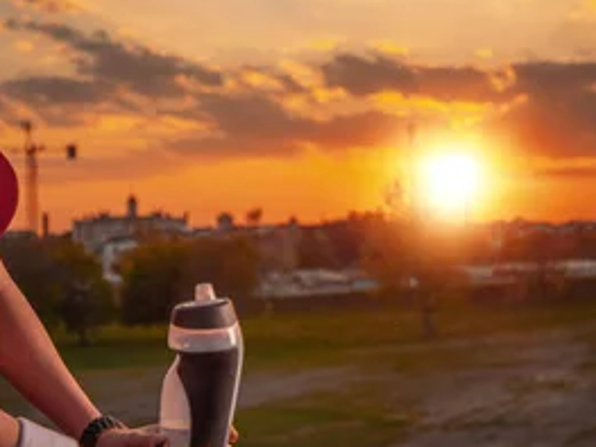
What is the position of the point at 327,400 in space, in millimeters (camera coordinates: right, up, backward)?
(1546, -9172, -62685)

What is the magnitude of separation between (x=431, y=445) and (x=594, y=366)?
15211 mm

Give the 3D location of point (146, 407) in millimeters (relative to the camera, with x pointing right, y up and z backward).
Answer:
(-6914, -8356, -55258)

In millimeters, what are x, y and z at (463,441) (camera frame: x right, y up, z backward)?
(7869, -10318, -57195)

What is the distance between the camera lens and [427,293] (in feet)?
248

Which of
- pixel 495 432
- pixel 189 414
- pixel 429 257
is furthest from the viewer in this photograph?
pixel 429 257

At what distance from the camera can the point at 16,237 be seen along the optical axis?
2533 inches

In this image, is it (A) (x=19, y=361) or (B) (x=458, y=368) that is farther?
(B) (x=458, y=368)

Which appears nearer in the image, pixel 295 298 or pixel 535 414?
pixel 535 414

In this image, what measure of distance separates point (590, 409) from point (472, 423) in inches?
230

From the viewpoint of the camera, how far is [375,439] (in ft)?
184

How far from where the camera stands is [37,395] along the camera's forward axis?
1.61 meters

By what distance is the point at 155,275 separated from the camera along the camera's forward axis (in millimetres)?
65496

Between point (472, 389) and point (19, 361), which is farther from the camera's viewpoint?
point (472, 389)

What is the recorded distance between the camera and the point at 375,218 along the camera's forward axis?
72.7 meters

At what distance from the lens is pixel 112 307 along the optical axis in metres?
64.2

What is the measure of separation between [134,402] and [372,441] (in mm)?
11072

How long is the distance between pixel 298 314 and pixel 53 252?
66.7ft

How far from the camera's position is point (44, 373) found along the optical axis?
158 cm

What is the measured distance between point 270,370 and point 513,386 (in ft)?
45.0

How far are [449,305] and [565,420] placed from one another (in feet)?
67.8

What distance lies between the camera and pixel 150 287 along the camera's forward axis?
213ft

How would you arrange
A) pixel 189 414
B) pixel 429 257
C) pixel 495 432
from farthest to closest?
pixel 429 257
pixel 495 432
pixel 189 414
